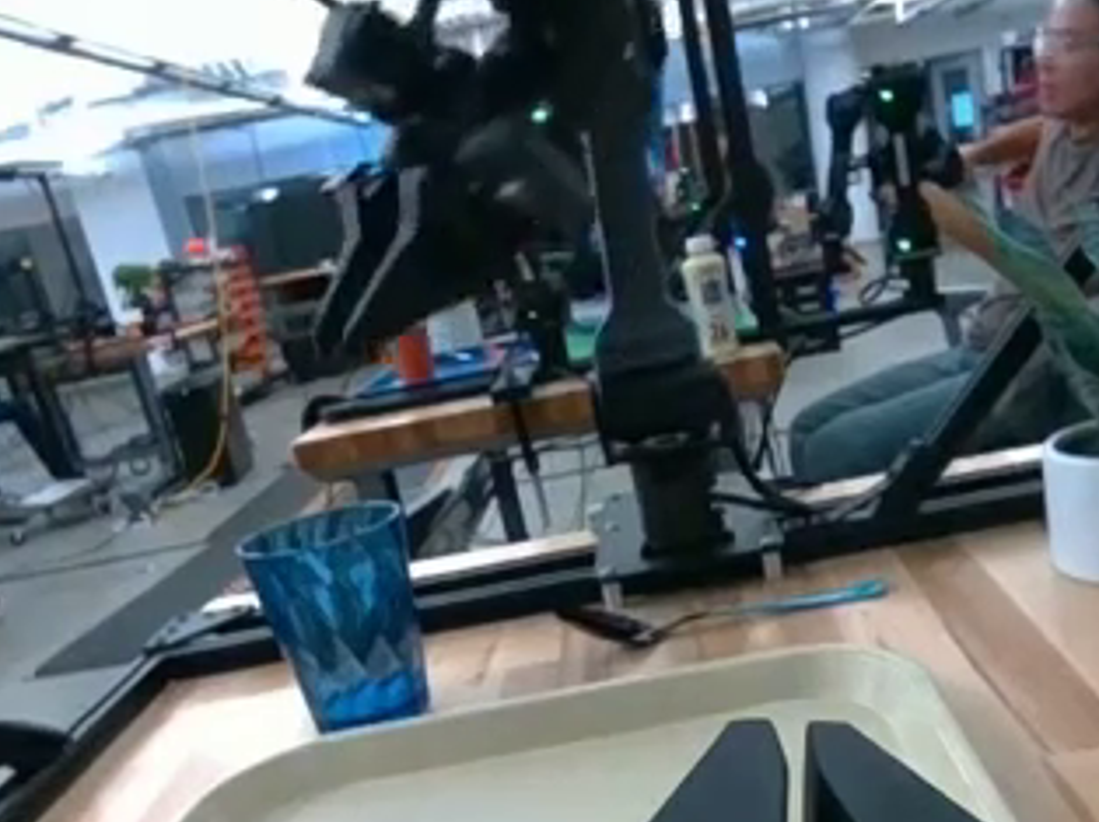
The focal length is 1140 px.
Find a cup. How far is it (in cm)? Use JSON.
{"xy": [330, 561], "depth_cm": 57.4}
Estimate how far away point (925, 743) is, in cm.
47.8
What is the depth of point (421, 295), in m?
0.531
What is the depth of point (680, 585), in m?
0.757
